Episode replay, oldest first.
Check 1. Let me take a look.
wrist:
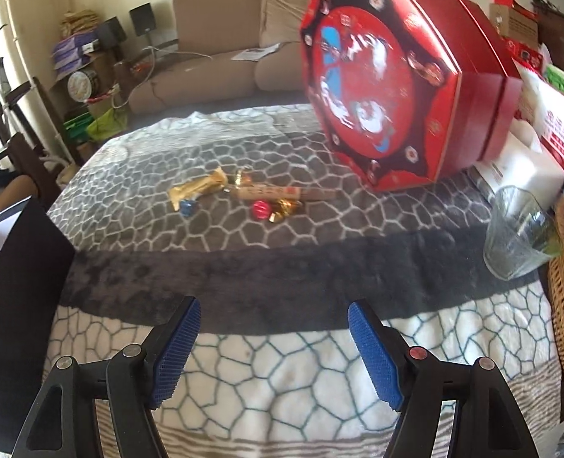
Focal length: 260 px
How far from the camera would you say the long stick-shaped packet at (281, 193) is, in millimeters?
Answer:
288 mm
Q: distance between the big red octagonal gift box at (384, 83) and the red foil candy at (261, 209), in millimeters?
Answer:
191 mm
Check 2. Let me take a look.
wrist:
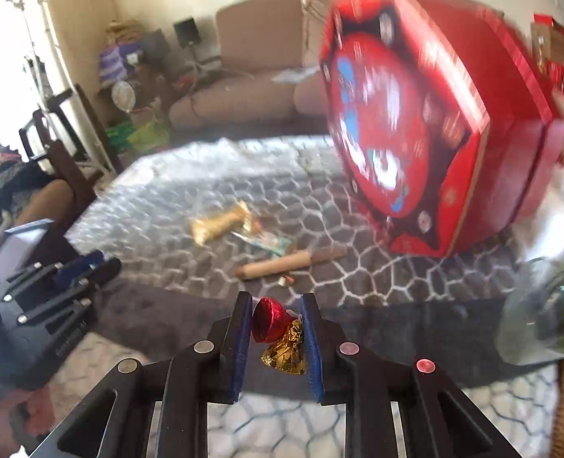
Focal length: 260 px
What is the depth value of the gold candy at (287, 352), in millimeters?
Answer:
103 mm
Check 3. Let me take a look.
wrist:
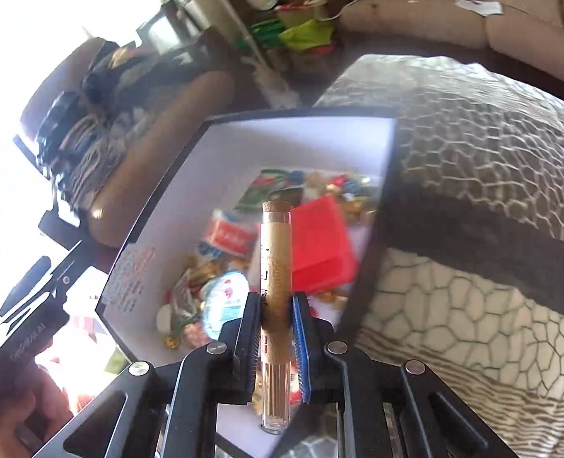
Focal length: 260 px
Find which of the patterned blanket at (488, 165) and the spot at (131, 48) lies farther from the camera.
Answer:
the spot at (131, 48)
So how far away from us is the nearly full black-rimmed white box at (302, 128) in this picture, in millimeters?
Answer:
303 mm
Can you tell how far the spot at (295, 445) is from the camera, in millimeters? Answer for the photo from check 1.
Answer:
141 mm
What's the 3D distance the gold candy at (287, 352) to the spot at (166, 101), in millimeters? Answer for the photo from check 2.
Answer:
1320 mm
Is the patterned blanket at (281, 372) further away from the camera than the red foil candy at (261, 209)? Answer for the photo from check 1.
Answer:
nope
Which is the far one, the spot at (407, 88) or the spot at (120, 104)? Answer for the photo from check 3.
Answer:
the spot at (120, 104)
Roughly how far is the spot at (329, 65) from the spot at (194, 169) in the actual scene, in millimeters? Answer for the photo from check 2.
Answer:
352 mm
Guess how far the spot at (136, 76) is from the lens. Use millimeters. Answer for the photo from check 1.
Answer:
928 mm
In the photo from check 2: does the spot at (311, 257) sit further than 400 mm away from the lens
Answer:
nope
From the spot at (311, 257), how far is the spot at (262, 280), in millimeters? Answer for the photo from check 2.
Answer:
60 mm
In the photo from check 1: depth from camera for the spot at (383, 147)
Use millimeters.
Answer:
249 mm
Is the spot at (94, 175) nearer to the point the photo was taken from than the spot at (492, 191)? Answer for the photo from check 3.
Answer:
nope
